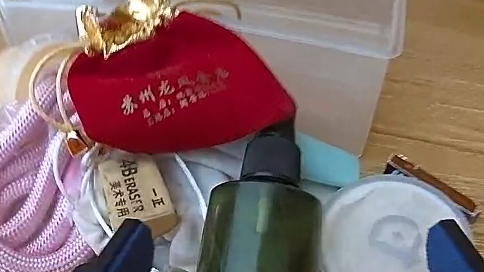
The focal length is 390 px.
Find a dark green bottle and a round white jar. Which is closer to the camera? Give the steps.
Dark green bottle: pixel (259, 259), depth ≈ 11.3 cm
Round white jar: pixel (386, 252), depth ≈ 14.1 cm
Compare the depths: 11.3 < 14.1
Closer to the camera: dark green bottle
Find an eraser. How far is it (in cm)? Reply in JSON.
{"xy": [137, 197], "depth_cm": 13.6}
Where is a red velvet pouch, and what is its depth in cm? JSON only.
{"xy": [174, 89], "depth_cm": 14.4}
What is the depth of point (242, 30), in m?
0.169
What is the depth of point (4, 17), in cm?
20.6
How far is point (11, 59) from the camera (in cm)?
17.3
